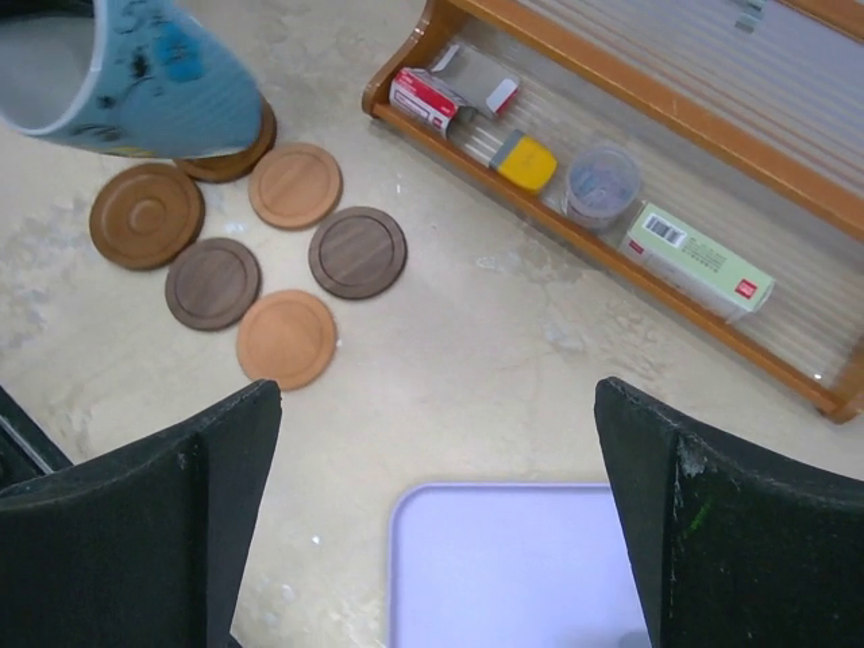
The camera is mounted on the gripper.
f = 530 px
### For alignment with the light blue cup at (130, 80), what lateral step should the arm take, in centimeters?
left by 12.4 cm

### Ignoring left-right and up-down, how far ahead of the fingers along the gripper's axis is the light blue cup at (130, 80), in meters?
0.130 m

